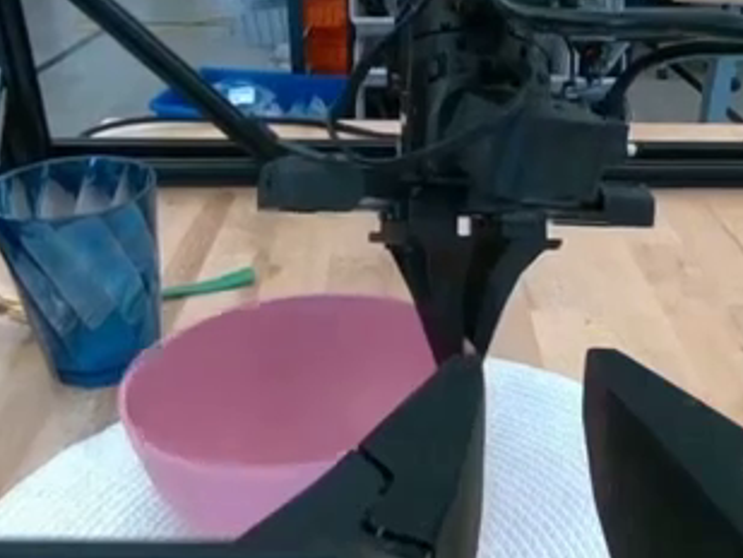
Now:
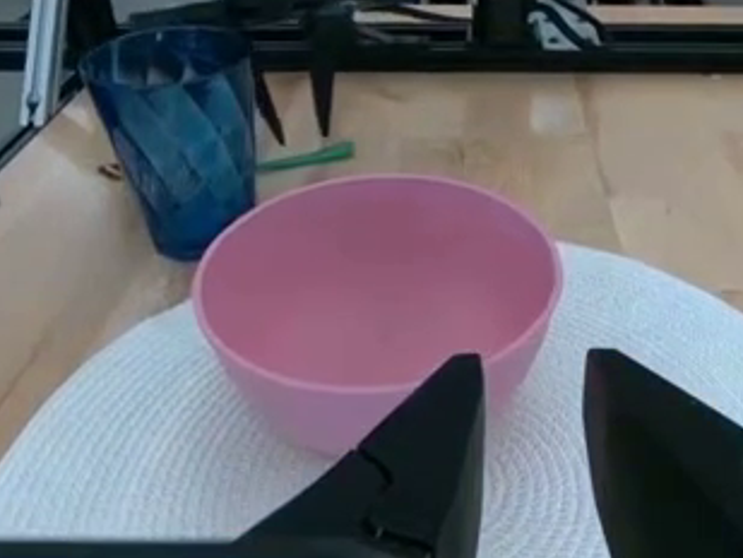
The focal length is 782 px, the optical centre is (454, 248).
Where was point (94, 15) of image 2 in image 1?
[29, 131]
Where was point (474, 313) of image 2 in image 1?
hidden
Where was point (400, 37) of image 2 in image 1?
[330, 153]
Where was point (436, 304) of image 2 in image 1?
[363, 423]
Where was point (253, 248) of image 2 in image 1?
[183, 374]
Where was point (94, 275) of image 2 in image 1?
[19, 399]
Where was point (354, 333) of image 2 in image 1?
[283, 454]
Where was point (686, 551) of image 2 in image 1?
on the gripper
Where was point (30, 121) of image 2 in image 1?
out of view
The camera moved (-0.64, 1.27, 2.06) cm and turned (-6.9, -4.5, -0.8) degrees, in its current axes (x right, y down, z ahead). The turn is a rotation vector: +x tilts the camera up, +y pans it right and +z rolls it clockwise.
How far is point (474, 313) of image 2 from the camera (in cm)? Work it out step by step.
Match in image 1: hidden, so can't triangulate
Estimated depth ≈ 37.6 cm
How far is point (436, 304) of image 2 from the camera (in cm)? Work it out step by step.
Match in image 1: (363, 423)
Lens distortion: small
Without the rotation = (363, 423) rotated by (6.9, 4.5, 0.8) degrees = (424, 325)
Parallax in y = 325 − 304 = 21 px
Pixels from centre = 325 − 248 = 77 px
Depth = (focal length × move down − pixels from centre × move ahead) / parallax = (782 × 1.27 − 77 × 2.06) / 21 = (993.14 − 158.62) / 21 = 834.52 / 21 = 39.7 cm
